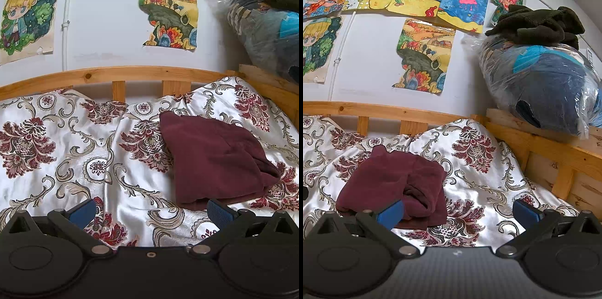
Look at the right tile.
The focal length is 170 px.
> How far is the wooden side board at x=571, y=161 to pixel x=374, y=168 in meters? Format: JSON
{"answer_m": 0.467}
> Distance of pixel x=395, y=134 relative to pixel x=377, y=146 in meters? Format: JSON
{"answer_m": 0.232}
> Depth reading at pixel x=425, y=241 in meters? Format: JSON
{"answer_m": 0.264}
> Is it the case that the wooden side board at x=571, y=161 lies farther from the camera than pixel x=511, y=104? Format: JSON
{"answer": false}
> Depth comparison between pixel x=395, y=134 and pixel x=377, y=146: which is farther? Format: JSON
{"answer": "pixel x=395, y=134"}
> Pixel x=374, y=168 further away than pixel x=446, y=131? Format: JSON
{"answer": false}
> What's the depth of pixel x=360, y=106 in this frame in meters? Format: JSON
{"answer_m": 0.615}
